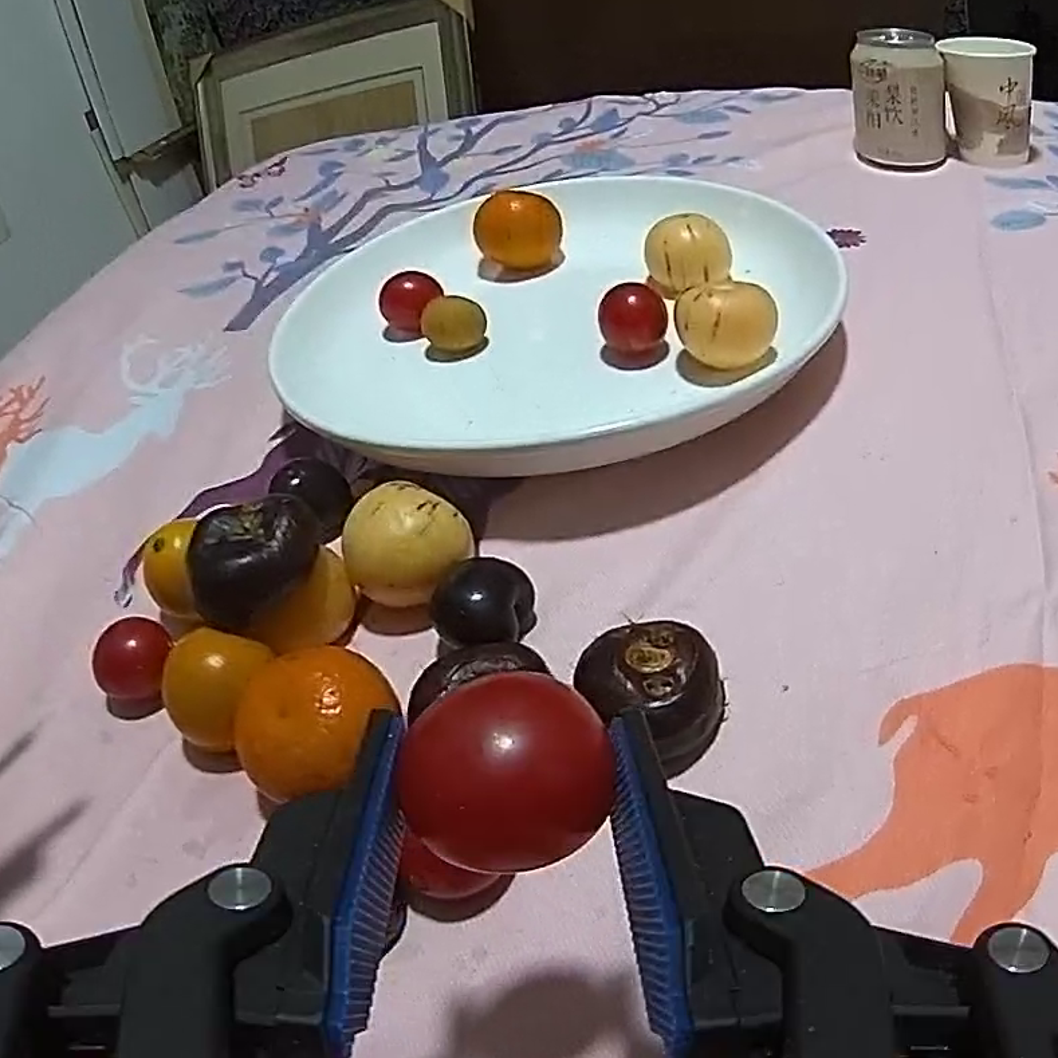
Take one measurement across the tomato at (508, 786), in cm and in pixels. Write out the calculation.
Physical size ≈ 2.8 cm
Opposite edges: (481, 678), (529, 869)
Size in the image = √((529 − 481)² + (869 − 678)²) = 197 px
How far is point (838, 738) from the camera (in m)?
0.199
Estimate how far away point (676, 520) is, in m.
0.277
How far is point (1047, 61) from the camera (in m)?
0.922
